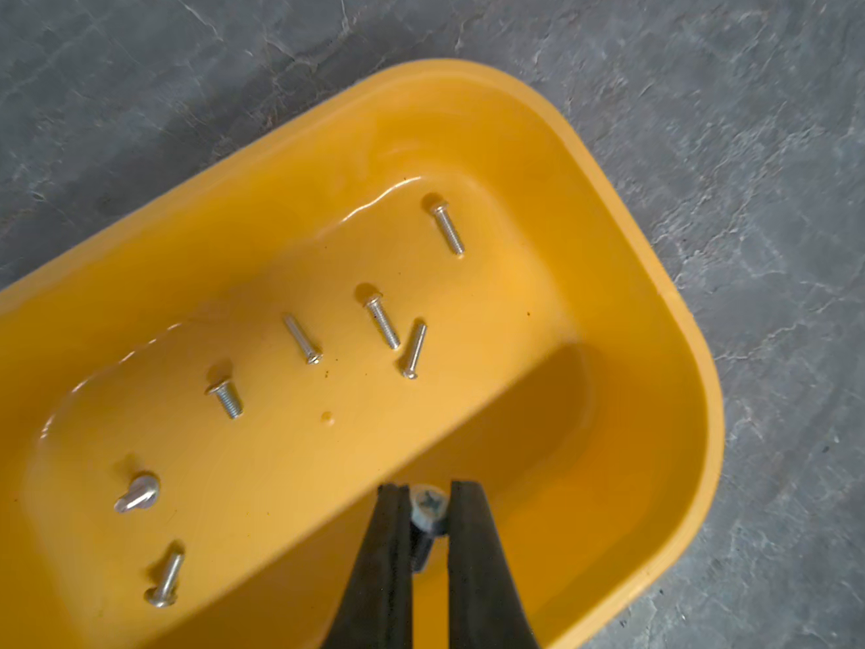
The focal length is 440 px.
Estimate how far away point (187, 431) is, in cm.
18.0
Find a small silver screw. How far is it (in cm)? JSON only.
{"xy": [443, 207], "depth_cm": 19.8}
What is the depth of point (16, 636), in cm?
14.0
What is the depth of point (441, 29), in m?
0.219
